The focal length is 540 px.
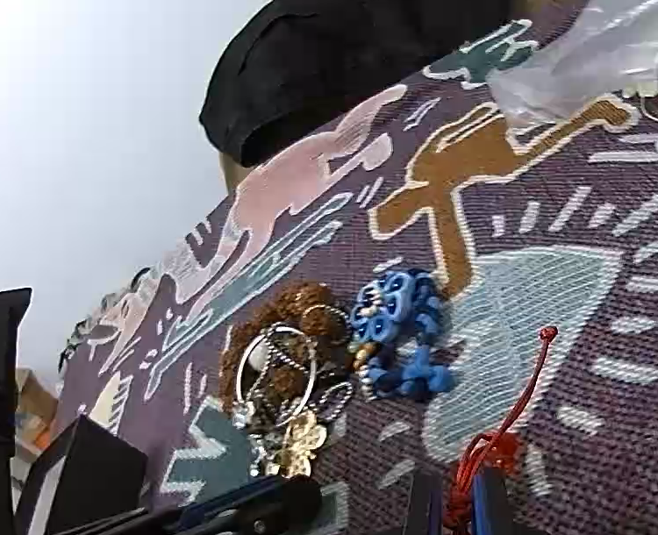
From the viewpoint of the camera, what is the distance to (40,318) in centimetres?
220.1

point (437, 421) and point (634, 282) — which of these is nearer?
point (634, 282)

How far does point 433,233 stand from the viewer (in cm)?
29.4

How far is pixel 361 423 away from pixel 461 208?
133mm

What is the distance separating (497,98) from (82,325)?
2.123 meters

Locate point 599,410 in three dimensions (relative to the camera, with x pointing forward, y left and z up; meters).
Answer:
(0.150, -0.084, -0.044)

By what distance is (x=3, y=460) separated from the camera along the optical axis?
0.107m

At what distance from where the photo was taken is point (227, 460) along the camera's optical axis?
28.1 cm

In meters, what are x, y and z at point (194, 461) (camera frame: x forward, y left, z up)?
(0.307, 0.086, -0.113)

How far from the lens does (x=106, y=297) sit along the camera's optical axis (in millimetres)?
2041

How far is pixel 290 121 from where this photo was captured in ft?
2.218

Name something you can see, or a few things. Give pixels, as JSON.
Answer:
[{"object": "red cord bracelet", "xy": [488, 457]}]

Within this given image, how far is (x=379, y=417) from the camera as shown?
0.222m

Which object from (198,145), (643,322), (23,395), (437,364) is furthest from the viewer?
(23,395)

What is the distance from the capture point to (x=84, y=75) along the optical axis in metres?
1.652

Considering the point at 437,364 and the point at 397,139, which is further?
the point at 397,139

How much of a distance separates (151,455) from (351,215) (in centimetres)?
22.2

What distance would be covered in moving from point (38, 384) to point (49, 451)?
2453 millimetres
